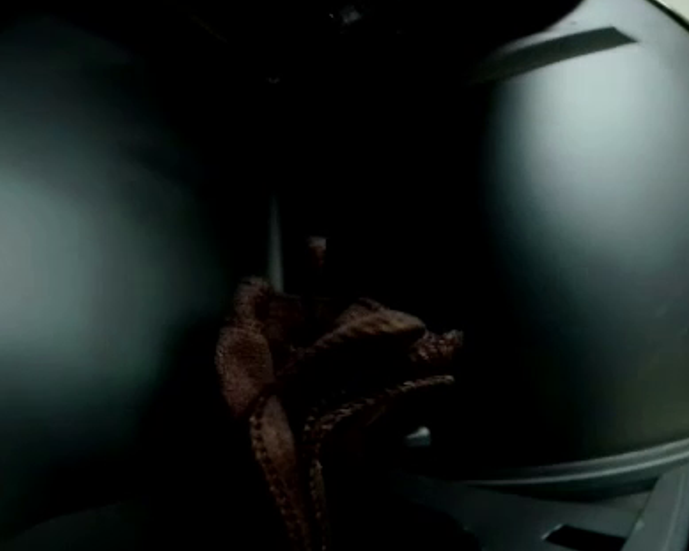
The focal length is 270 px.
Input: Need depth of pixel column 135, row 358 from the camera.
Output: 11.2 centimeters
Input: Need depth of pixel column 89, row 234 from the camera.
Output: 10.9 centimeters
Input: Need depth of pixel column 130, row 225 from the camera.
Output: 12.7 centimeters
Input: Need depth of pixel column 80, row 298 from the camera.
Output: 10.0 centimeters
